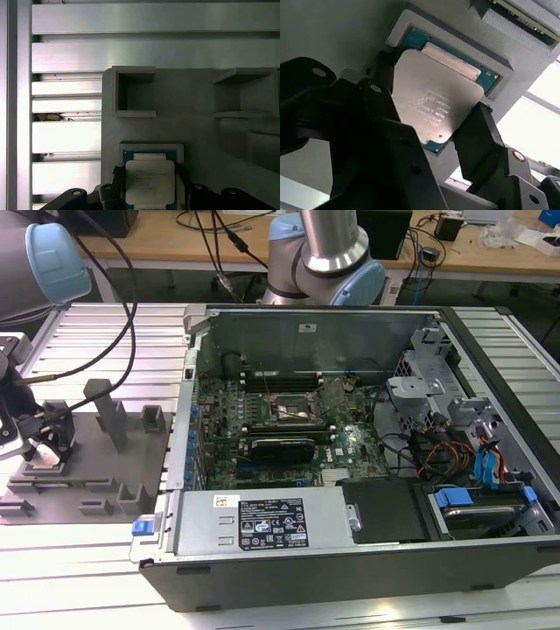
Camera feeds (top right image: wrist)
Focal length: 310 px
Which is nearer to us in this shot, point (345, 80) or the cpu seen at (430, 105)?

point (345, 80)

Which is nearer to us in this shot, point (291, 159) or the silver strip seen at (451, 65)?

silver strip seen at (451, 65)

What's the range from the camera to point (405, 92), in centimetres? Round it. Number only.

14

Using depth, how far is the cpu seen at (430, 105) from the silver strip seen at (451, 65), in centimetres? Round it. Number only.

2

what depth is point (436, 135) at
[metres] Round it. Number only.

0.16

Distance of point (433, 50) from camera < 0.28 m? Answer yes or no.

Yes.

